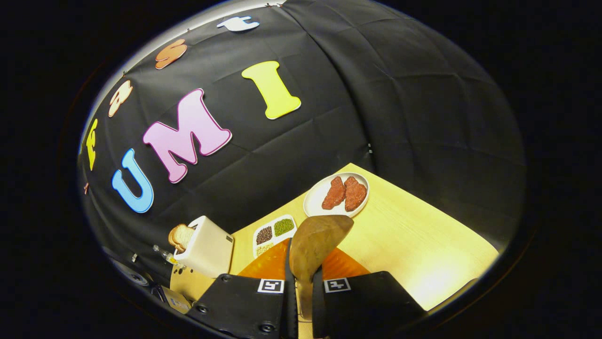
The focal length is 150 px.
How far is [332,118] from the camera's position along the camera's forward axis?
0.65 metres

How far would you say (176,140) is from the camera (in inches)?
17.29

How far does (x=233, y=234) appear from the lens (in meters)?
0.52

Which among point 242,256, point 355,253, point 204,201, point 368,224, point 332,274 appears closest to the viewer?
point 332,274

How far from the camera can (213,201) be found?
563 millimetres

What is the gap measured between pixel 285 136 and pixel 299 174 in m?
0.20

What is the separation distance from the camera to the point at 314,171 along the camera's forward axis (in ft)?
2.27

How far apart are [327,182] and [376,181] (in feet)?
0.55

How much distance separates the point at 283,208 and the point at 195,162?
41.1 centimetres

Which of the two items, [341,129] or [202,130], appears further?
[341,129]

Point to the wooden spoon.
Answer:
(315,245)

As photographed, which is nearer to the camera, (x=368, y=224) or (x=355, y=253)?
(x=355, y=253)

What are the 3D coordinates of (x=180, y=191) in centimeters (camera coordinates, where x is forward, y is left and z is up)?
(49.7, 53.3, -9.2)

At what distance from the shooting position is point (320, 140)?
26.05 inches

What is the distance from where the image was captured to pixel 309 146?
65.1 centimetres

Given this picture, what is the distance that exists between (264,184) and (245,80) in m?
0.51

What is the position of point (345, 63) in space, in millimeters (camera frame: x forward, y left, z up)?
(529, -217, 619)

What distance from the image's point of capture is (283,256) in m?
0.10
